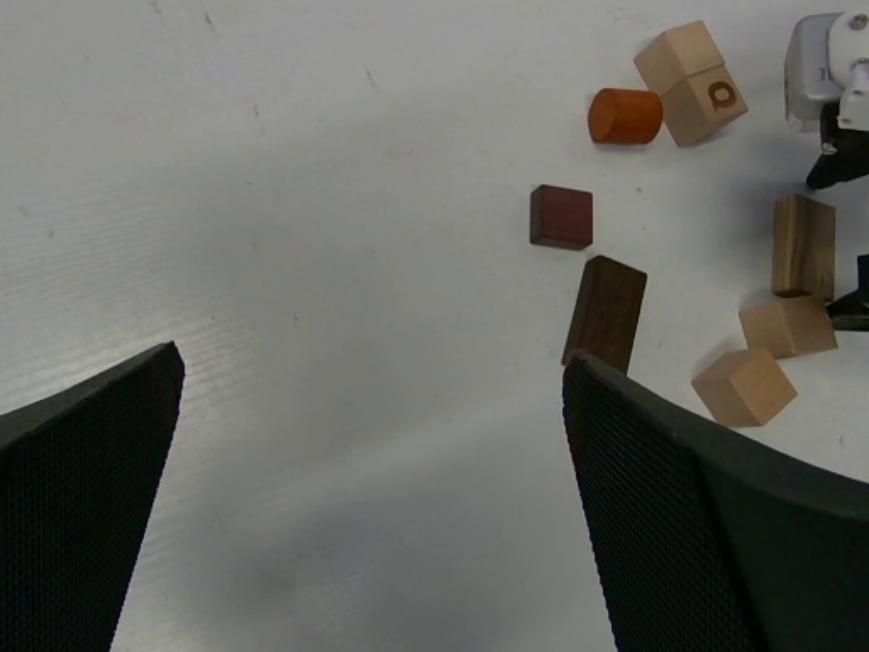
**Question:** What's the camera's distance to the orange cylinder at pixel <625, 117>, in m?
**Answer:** 0.349 m from the camera.

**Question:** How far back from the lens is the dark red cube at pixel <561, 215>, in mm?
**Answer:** Looks like 340 mm.

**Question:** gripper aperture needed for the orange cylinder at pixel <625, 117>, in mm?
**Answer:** 39 mm wide.

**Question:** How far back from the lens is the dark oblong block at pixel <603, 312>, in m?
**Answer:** About 0.334 m.

